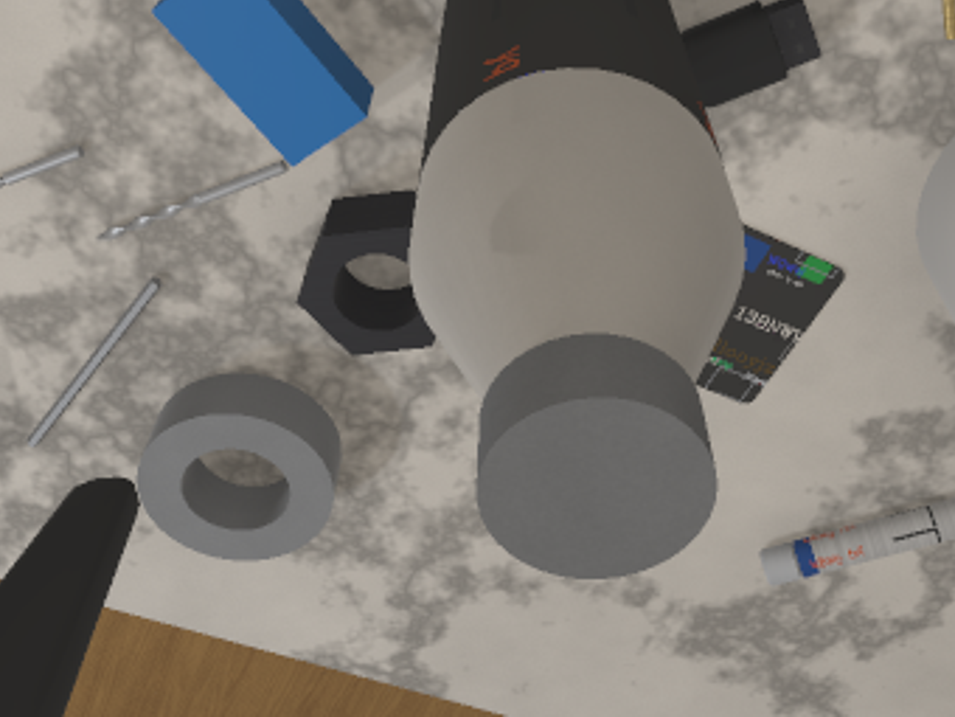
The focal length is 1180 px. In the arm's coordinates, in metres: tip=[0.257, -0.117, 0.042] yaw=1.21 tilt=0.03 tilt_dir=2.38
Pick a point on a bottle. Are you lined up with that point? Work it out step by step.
Bottle: pixel (577, 240)
Where the gripper would land: (567, 477)
Offset right in the picture ≈ 0.003 m
Offset up in the picture ≈ 0.016 m
Picture right, in the arm's axes = (cos(yaw), sin(yaw)) = (cos(1.21), sin(1.21)) = (0.353, 0.936)
Picture up, in the arm's axes = (-sin(yaw), cos(yaw)) = (-0.936, 0.353)
Move = offset right * picture right + offset up * picture up = 0.003 * (0.353, 0.936) + 0.016 * (-0.936, 0.353) = (-0.014, 0.008) m
Target = tip + move = (0.257, -0.117) + (-0.014, 0.008) = (0.243, -0.109) m
Distance to move = sqrt((-0.014)^2 + 0.008^2) = 0.016 m
Lined up (within 0.02 m)? 0.016 < 0.02, so yes
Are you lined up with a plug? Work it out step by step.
Plug: pixel (748, 49)
Where the gripper would land: (567, 477)
Offset right in the picture ≈ 0.051 m
Offset up in the picture ≈ -0.010 m (measured in the arm's xy plane; from this camera angle, the point appears above the landing spot)
Picture right, in the arm's axes = (cos(yaw), sin(yaw)) = (cos(1.21), sin(1.21)) = (0.353, 0.936)
Picture up, in the arm's axes = (-sin(yaw), cos(yaw)) = (-0.936, 0.353)
Move = offset right * picture right + offset up * picture up = 0.051 * (0.353, 0.936) + (-0.010) * (-0.936, 0.353) = (0.027, 0.044) m
Target = tip + move = (0.257, -0.117) + (0.027, 0.044) = (0.284, -0.073) m
Distance to move = sqrt(0.027^2 + 0.044^2) = 0.052 m
Lined up (within 0.02 m)? 0.052 >= 0.02, so no
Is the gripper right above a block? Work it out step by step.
Block: pixel (265, 49)
Where the gripper would land: (567, 477)
Offset right in the picture ≈ -0.066 m
Offset up in the picture ≈ -0.003 m
Picture right, in the arm's axes = (cos(yaw), sin(yaw)) = (cos(1.21), sin(1.21)) = (0.353, 0.936)
Picture up, in the arm's axes = (-sin(yaw), cos(yaw)) = (-0.936, 0.353)
Move = offset right * picture right + offset up * picture up = -0.066 * (0.353, 0.936) + (-0.003) * (-0.936, 0.353) = (-0.020, -0.063) m
Target = tip + move = (0.257, -0.117) + (-0.020, -0.063) = (0.237, -0.180) m
Distance to move = sqrt((-0.020)^2 + (-0.063)^2) = 0.066 m
Lined up (within 0.02 m)? 0.066 >= 0.02, so no
